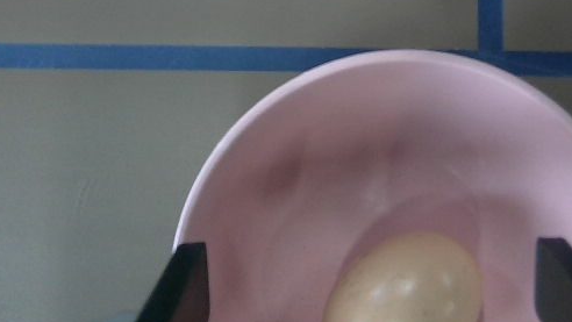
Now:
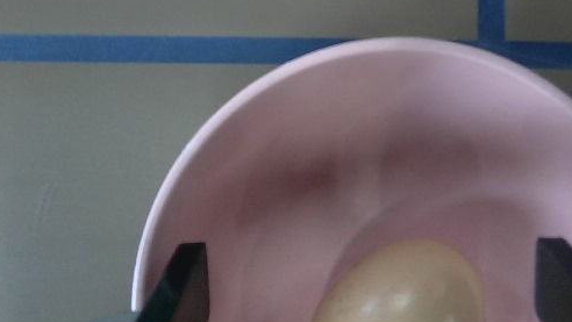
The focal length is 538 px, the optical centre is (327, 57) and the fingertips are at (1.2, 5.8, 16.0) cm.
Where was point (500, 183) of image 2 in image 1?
[498, 181]
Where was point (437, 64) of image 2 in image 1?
[440, 74]
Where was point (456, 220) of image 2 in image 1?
[456, 214]
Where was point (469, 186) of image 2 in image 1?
[470, 184]
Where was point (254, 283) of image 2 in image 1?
[273, 272]
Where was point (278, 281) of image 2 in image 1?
[295, 270]
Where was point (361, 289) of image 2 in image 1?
[370, 275]
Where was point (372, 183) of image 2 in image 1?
[383, 179]
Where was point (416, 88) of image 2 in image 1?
[421, 95]
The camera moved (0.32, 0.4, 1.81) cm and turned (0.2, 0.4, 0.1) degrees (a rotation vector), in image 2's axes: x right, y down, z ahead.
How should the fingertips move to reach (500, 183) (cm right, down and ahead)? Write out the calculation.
Match in image 1: (498, 181)
Lens distortion: small
With the camera's turn undone = (498, 181) rotated by (-0.2, -0.4, -0.1) degrees = (494, 182)
Parallax in x = 494 − 500 = -6 px, too small to triangulate
Depth by eye ≈ 17.3 cm
Right of the camera = (x − centre x) × depth ÷ focal length = (500 − 327) × 17.3 ÷ 538 = 5.6 cm
Down from the camera = (y − centre y) × depth ÷ focal length = (183 − 57) × 17.3 ÷ 538 = 4.1 cm
From the fingertips = (right, down, depth) − fingertips = (5.6, 4.1, 17.3) − (1.2, 5.8, 16.0) = (4.4, -1.7, 1.3) cm
Between the fingers? maybe
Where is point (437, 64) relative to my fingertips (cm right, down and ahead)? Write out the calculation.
Match in image 1: (440, 74)
Lens distortion: small
With the camera's turn undone = (440, 74) rotated by (-0.2, -0.4, -0.1) degrees = (436, 76)
Parallax in y = 76 − 64 = 12 px
Pixels from centre = 76 − 57 = 19 px
Depth = (focal length × move down − pixels from centre × move ahead) ÷ parallax = (538 × 0.4 − 19 × 1.81) ÷ 12 = (215.2 − 34.39) ÷ 12 = 180.81 ÷ 12 = 15.1 cm
Right of the camera = (x − centre x) × depth ÷ focal length = (437 − 327) × 15.1 ÷ 538 = 3.1 cm
Down from the camera = (y − centre y) × depth ÷ focal length = (64 − 57) × 15.1 ÷ 538 = 0.2 cm
From the fingertips = (right, down, depth) − fingertips = (3.1, 0.2, 15.1) − (1.2, 5.8, 16.0) = (1.9, -5.6, -0.9) cm
Between the fingers? no
